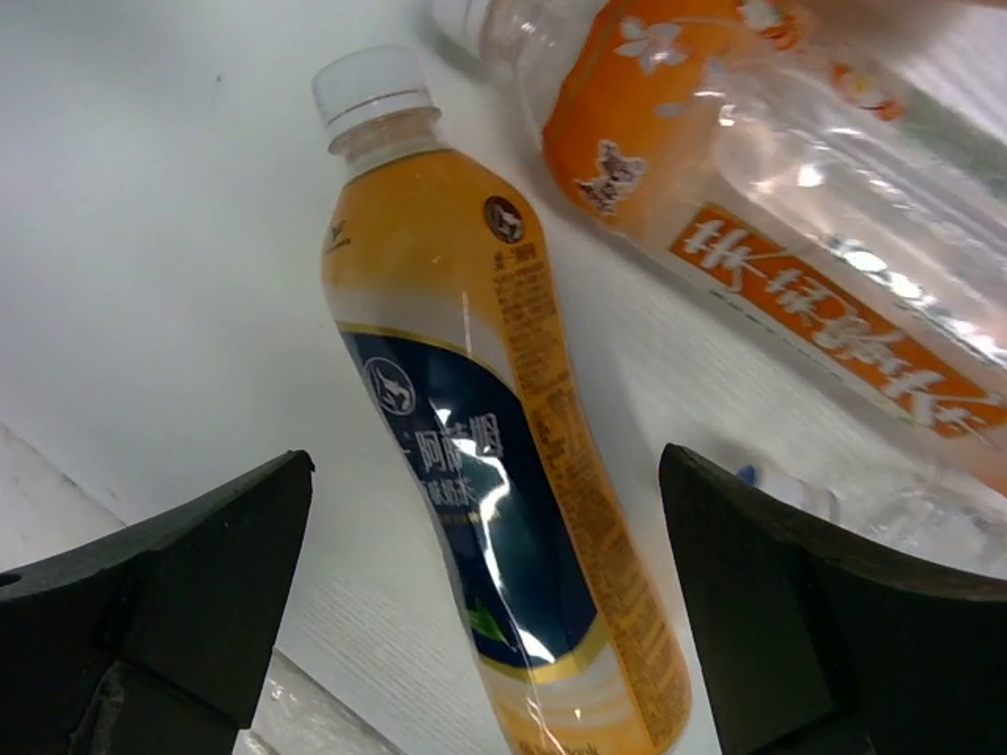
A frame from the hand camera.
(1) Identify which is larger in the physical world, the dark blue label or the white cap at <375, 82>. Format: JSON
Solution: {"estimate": "dark blue label"}
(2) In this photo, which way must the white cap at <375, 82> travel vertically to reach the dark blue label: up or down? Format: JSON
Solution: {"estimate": "down"}
